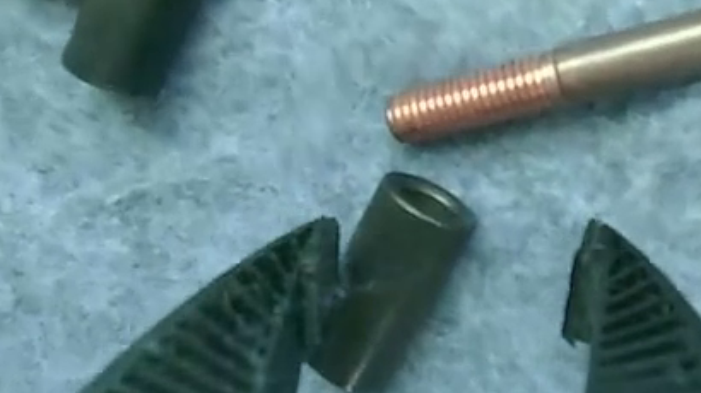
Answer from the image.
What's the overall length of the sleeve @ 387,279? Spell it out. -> Four centimetres
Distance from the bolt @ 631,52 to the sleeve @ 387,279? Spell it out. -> Five centimetres
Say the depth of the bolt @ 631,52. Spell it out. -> Twelve centimetres
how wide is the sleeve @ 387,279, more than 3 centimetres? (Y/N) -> N
